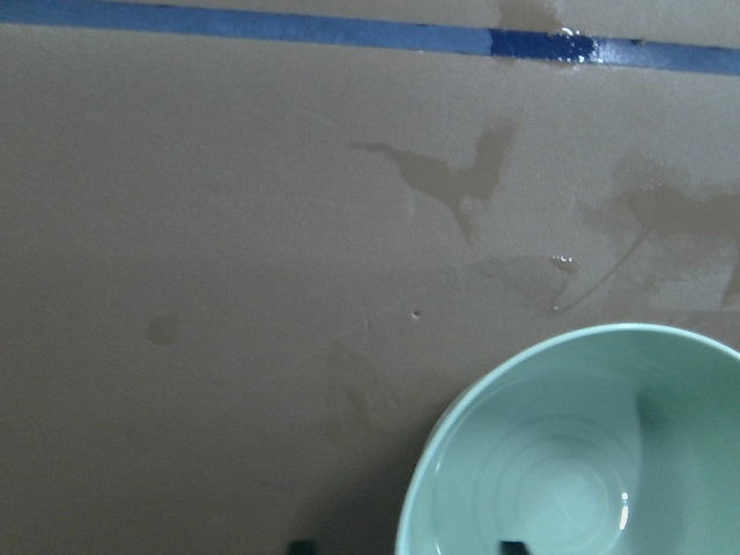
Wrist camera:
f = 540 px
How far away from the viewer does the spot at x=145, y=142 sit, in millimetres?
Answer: The estimated depth of the spot at x=145, y=142 from the camera is 175 mm.
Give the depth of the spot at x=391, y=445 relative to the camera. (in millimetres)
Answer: The camera is separated from the spot at x=391, y=445 by 175 mm.
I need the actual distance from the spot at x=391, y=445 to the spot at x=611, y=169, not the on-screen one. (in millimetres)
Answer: Measured in 3D, the distance from the spot at x=391, y=445 to the spot at x=611, y=169 is 121 mm.
